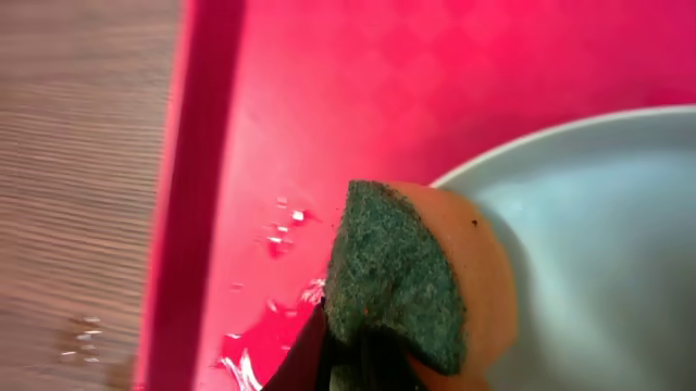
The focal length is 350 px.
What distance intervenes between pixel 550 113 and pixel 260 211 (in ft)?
0.323

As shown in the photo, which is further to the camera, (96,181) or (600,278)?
(96,181)

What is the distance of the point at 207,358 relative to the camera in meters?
0.128

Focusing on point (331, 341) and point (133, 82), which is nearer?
point (331, 341)

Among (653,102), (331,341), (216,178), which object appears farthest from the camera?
(216,178)

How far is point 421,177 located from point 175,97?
84 millimetres

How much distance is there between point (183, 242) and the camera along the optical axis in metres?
0.120

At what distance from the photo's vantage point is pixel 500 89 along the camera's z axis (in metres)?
0.108

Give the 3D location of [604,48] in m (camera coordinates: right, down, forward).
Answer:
(0.075, -0.044, 0.102)

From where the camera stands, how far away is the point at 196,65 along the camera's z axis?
0.388 ft

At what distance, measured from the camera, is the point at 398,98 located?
115 millimetres

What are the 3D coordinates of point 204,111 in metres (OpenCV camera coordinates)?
(-0.050, -0.030, 0.122)

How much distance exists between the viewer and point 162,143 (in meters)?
0.138

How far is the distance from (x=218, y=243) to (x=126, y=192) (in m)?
0.048

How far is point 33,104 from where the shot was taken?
0.504ft

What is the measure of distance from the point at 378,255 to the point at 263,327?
6.6 cm

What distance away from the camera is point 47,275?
14.9 centimetres

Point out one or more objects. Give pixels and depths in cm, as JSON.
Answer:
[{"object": "pale plate", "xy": [609, 250], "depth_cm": 9.5}, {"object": "green-and-orange sponge", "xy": [402, 276], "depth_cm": 7.9}, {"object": "red tray", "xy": [325, 98], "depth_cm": 12.0}]
